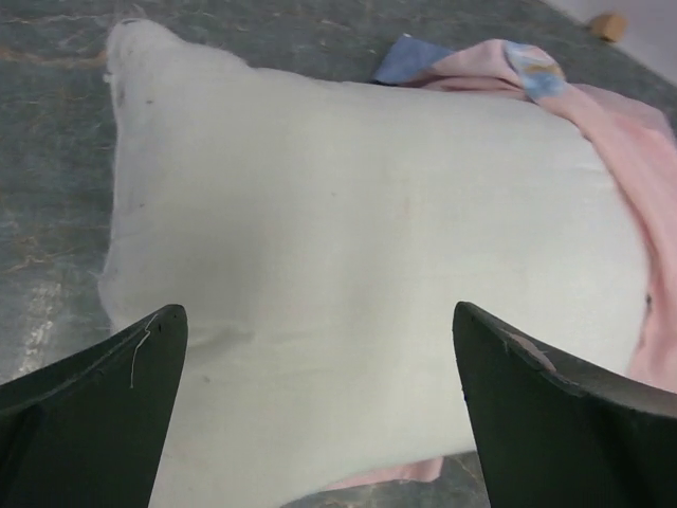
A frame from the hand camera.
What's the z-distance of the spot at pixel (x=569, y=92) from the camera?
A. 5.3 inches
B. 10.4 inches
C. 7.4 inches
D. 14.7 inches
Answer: D. 14.7 inches
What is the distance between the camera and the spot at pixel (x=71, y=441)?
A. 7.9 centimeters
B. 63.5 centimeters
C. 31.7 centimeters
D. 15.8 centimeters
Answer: A. 7.9 centimeters
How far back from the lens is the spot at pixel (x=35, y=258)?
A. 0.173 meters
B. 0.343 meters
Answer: B. 0.343 meters
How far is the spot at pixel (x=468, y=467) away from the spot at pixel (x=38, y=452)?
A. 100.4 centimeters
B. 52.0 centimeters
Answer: B. 52.0 centimeters
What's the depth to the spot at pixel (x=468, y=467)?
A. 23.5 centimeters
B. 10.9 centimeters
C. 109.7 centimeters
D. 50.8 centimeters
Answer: D. 50.8 centimeters
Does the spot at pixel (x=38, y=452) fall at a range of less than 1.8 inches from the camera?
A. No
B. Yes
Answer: A. No
